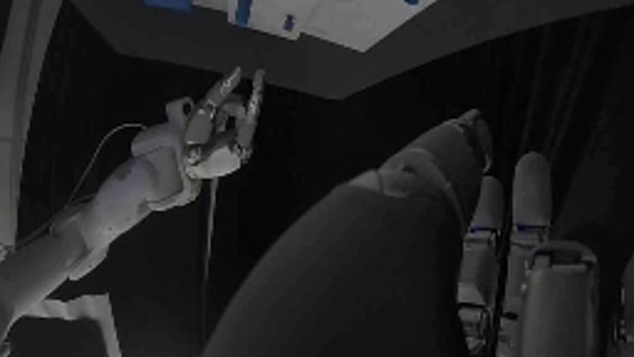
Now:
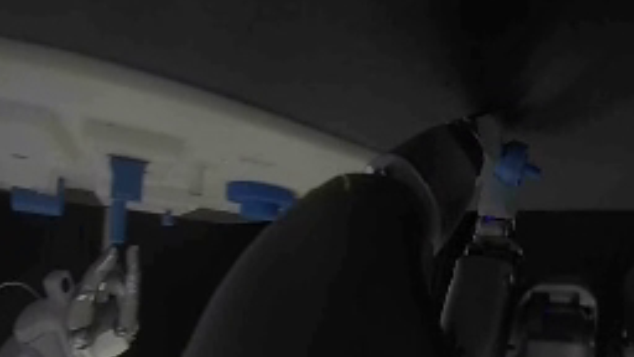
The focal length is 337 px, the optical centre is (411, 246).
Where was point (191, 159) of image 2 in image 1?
out of view
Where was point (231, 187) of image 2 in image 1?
out of view
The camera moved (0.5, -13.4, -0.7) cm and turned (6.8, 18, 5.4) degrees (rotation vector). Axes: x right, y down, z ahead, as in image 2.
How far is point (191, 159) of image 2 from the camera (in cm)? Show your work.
Same point in image 1: out of view, so can't triangulate
Depth ≈ 17.9 cm
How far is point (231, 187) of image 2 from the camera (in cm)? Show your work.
Same point in image 1: out of view, so can't triangulate
Depth ≈ 24.2 cm
